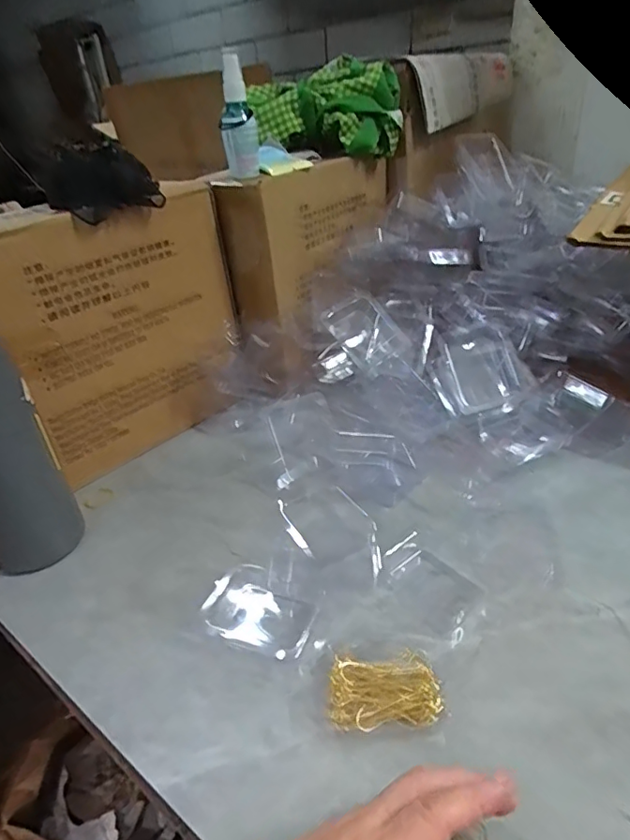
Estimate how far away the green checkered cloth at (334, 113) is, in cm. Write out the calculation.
Endpoints: (246, 100), (400, 109)
Actual size: about 20.3 cm
Size in the image = sqrt((400 - 246)^2 + (109 - 100)^2) = 154 px
Focal length: about 520 px
Distance = focal length * actual size / size in the image = 520 * 20.3 / 154 = 68.5 cm
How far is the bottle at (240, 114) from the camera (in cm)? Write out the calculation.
Endpoints: (228, 48), (244, 179)
Actual size: about 14.3 cm
Size in the image = sqrt((244 - 228)^2 + (179 - 48)^2) = 132 px
Distance = focal length * actual size / size in the image = 520 * 14.3 / 132 = 56.3 cm
